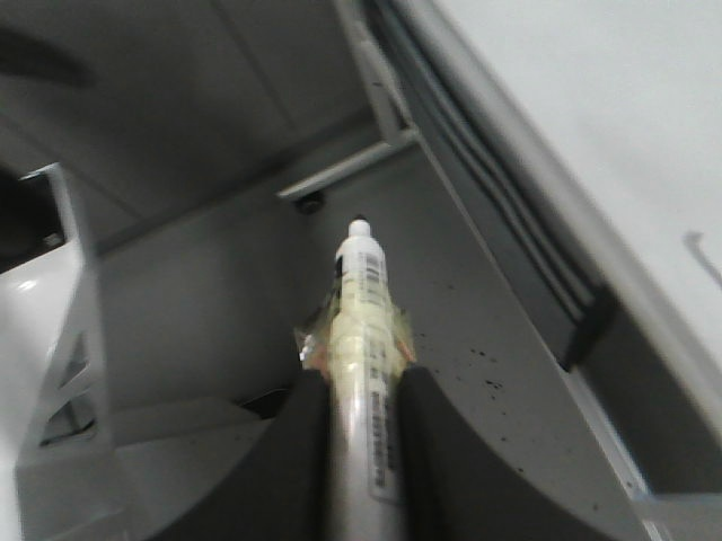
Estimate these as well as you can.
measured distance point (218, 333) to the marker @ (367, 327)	115.5 centimeters.
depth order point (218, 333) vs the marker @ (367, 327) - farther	Point (218, 333).
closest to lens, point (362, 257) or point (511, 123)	Point (362, 257).
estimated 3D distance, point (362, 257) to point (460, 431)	6.8 centimeters.
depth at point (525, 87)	29.6 centimeters.
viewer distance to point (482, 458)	8.0 centimeters.
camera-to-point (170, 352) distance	122.6 centimeters.
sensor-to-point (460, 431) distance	8.7 centimeters.
